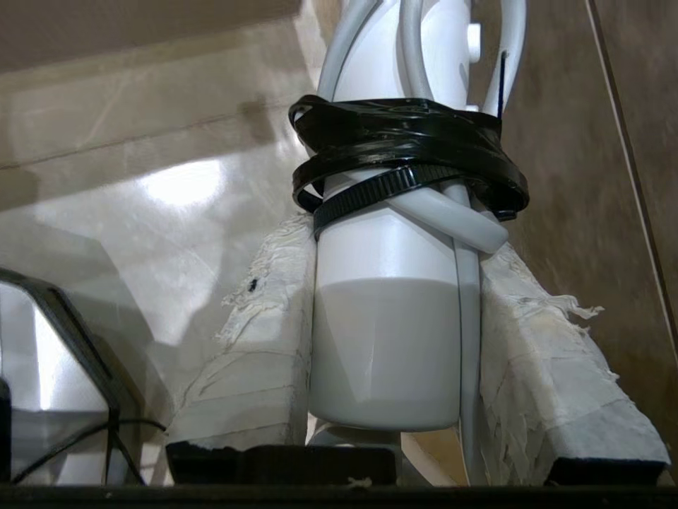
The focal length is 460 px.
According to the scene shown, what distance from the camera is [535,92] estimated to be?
1.425 feet

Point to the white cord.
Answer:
[455, 219]

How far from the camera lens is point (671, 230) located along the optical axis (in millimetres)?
296

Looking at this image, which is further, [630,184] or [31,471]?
[31,471]

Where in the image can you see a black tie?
(406, 149)

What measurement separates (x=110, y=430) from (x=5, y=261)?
33.0 cm

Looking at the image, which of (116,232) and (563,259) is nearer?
(563,259)

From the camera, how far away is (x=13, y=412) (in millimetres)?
454

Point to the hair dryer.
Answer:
[392, 305]

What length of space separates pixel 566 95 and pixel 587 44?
0.140 ft

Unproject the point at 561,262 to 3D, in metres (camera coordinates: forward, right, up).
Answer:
(0.403, 0.200, -0.007)

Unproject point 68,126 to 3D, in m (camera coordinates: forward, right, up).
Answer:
(0.683, -0.403, 0.190)

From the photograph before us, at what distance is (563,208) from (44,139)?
27.77 inches

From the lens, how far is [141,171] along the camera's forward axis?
2.296 feet

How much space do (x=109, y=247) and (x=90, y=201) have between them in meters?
0.07

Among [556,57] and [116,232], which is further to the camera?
[116,232]

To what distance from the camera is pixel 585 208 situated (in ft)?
1.23

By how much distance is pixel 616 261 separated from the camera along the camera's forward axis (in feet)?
1.12

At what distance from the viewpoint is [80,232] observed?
0.69 meters

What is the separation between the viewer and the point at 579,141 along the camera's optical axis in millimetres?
378
